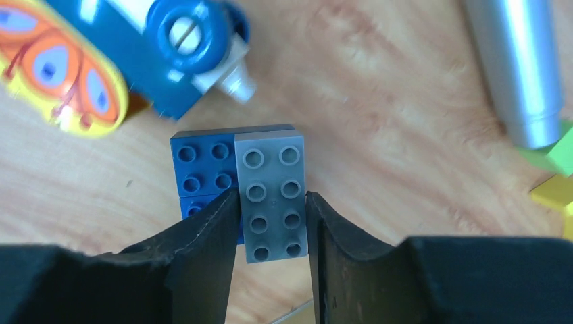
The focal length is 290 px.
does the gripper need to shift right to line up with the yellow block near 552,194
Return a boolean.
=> True
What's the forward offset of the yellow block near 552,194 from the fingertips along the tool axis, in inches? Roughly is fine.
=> 1 in.
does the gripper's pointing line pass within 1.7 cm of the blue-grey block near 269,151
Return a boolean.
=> False
